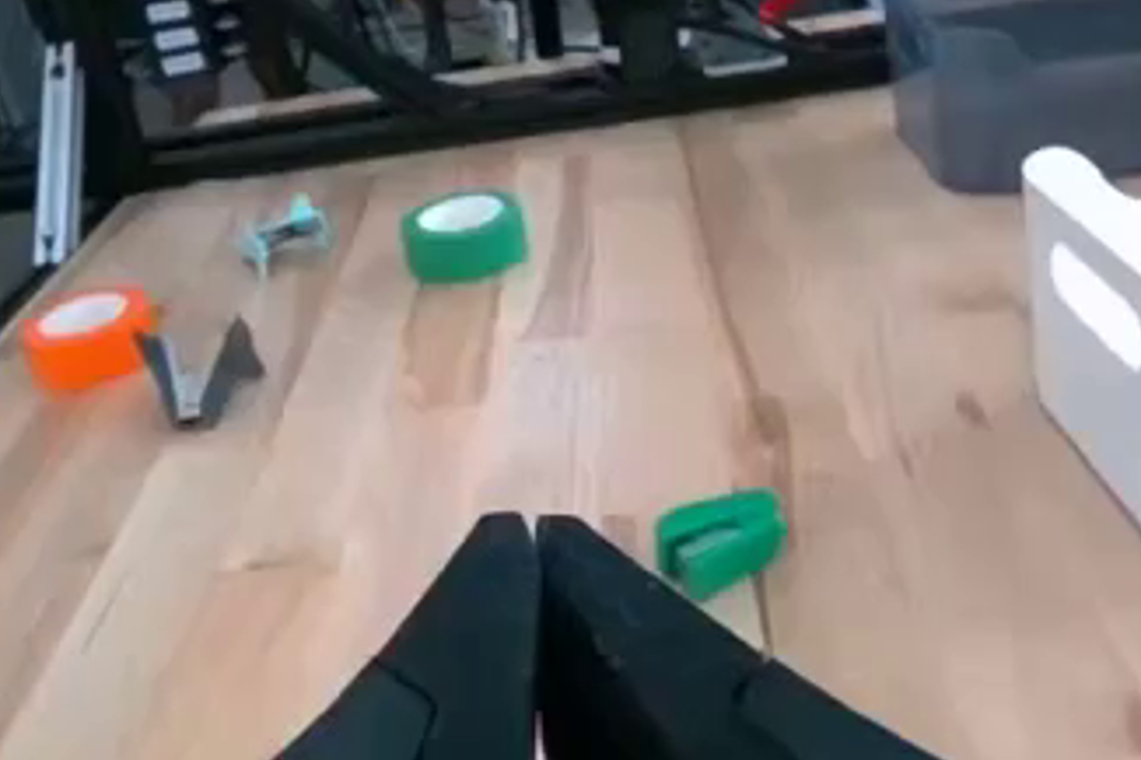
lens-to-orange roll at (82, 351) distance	52.7 cm
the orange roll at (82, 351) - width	5.9 cm
